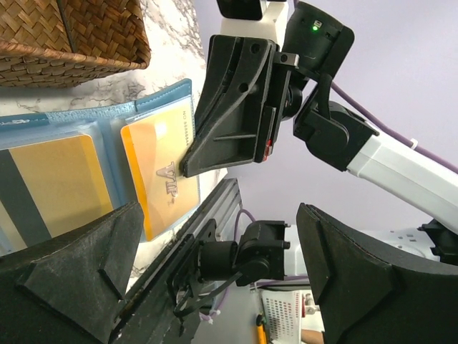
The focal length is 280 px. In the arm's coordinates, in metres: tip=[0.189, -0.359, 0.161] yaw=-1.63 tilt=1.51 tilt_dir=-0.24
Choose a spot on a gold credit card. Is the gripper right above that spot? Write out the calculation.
Gold credit card: pixel (156, 141)
Spot straight below the gripper: (12, 235)
Offset right in the picture ≈ -0.014 m (measured parallel to the ground, though from here the point appears right of the landing spot)
Offset up in the picture ≈ 0.044 m
Picture right, in the arm's axes = (cos(yaw), sin(yaw)) = (cos(-1.63), sin(-1.63)) = (-0.059, -0.998)
Picture up, in the arm's axes = (-sin(yaw), cos(yaw)) = (0.998, -0.059)
Move = offset right × picture right + offset up × picture up = -0.014 × (-0.059, -0.998) + 0.044 × (0.998, -0.059) = (0.045, 0.011) m
Target = tip + move = (0.189, -0.359) + (0.045, 0.011) = (0.234, -0.348) m
Distance to move = √(0.045² + 0.011²) = 0.046 m
Lined up (within 0.02 m)? 0.046 ≥ 0.02, so no
